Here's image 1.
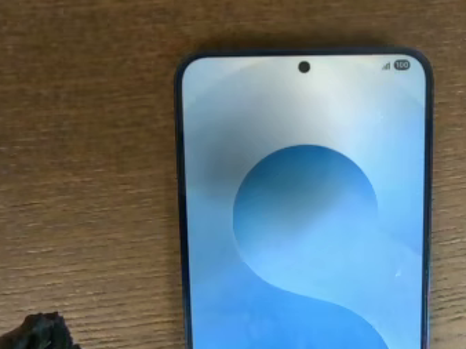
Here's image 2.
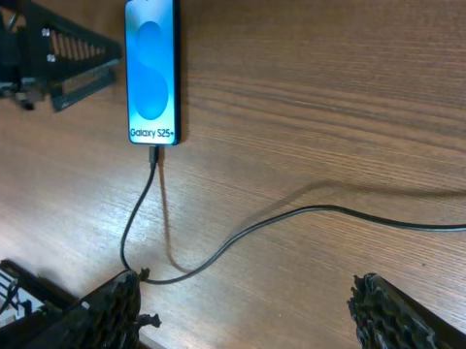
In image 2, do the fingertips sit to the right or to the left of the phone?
right
